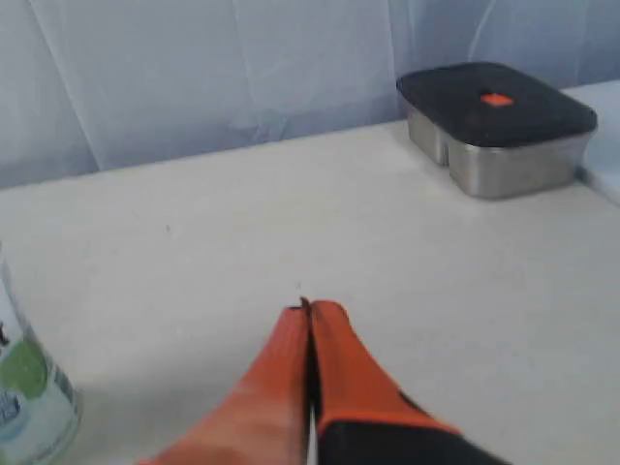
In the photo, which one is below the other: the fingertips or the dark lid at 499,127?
The fingertips.
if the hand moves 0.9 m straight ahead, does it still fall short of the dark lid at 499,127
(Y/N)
N.
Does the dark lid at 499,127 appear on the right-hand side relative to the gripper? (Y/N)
Y.
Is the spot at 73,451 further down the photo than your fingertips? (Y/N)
Y.
